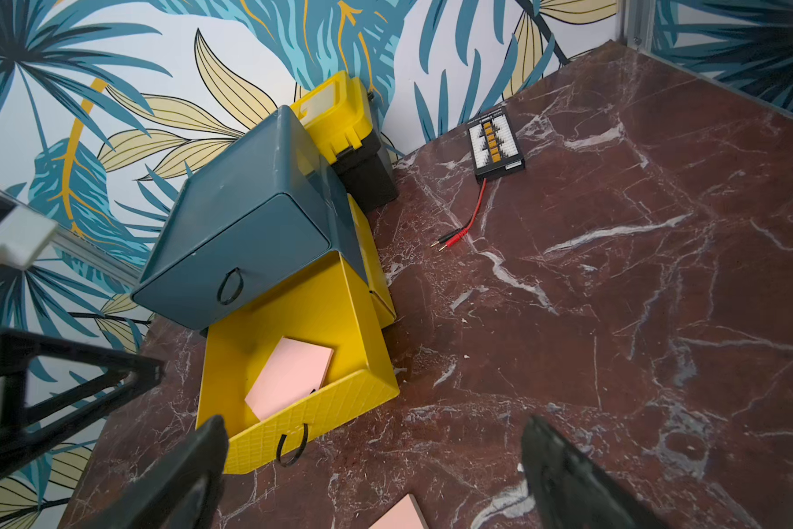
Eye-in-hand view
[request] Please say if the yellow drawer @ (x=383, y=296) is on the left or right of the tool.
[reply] right
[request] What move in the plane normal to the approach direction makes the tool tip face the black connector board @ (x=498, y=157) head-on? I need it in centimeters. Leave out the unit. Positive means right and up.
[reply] +19, +2
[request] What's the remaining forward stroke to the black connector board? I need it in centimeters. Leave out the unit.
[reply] 40
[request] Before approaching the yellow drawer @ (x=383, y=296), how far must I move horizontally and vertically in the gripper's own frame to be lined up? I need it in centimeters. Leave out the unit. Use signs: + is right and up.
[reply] +1, -12
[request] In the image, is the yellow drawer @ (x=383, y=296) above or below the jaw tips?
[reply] above
